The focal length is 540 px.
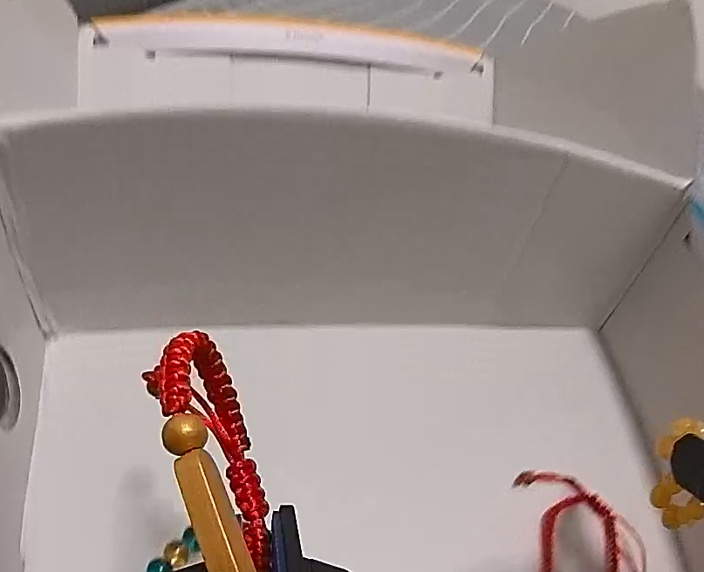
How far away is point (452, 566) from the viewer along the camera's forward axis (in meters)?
0.202

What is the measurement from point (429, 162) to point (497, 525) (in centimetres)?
15.9

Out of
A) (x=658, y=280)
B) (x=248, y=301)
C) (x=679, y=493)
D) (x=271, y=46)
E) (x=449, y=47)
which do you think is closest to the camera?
(x=679, y=493)

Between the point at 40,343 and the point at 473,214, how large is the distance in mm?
211

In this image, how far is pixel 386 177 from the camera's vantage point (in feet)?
0.717

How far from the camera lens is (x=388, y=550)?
201 millimetres

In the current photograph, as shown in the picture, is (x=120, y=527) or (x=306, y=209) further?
(x=306, y=209)

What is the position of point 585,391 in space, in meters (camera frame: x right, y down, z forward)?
(0.139, 0.054, 0.291)

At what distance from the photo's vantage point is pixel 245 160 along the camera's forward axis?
19.8 centimetres

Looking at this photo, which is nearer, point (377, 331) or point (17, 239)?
point (17, 239)

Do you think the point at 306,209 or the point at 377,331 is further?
the point at 377,331

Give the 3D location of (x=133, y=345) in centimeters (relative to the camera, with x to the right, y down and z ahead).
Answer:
(-10.5, 2.7, 24.3)

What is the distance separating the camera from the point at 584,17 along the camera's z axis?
103.6cm

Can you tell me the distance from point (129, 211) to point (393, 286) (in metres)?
0.129

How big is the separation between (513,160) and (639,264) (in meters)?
0.124

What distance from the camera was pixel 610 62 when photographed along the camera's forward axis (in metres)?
0.313

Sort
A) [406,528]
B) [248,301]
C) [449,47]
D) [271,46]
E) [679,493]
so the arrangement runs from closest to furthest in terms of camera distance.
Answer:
[679,493], [406,528], [248,301], [271,46], [449,47]

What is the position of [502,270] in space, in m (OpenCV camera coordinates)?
(0.078, -0.010, 0.272)

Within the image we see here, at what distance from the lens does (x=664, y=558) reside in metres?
0.225

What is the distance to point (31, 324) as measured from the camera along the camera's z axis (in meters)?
0.215

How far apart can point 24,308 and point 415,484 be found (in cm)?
19.3

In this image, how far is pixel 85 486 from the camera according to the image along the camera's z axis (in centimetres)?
18.9

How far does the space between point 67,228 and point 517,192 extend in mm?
194
